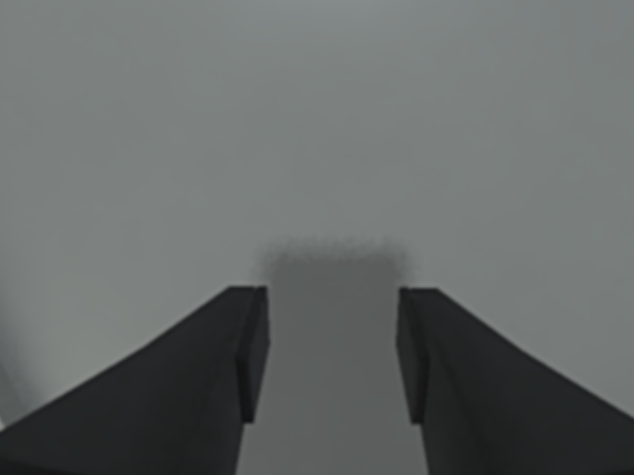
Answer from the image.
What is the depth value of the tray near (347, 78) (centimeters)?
16.0
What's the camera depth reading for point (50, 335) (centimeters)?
19.8
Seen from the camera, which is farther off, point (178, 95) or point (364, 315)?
point (364, 315)
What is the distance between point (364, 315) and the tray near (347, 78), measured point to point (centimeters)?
8.0
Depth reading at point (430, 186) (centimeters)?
17.2
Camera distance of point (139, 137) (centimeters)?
16.9
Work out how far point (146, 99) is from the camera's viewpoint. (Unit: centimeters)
16.4
